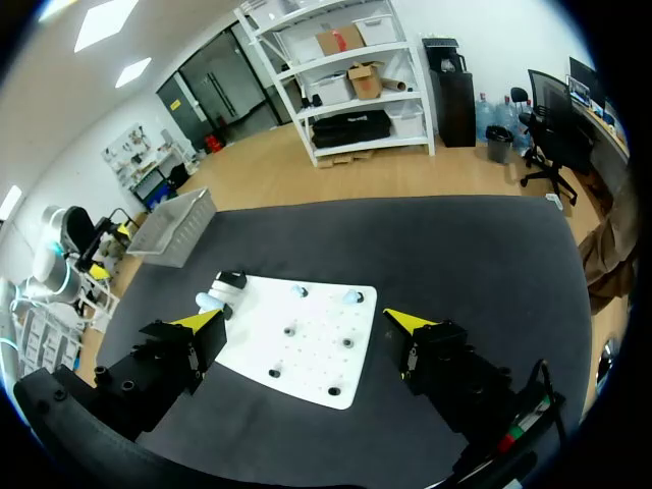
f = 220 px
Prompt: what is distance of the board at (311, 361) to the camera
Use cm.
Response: 23.3

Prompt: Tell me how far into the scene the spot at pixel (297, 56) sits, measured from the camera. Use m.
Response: 1.443

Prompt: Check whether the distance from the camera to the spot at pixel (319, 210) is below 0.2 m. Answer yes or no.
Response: no

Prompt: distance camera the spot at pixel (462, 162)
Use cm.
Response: 136.7

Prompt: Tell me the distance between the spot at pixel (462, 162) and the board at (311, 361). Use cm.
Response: 183.1

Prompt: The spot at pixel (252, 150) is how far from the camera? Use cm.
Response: 318.0

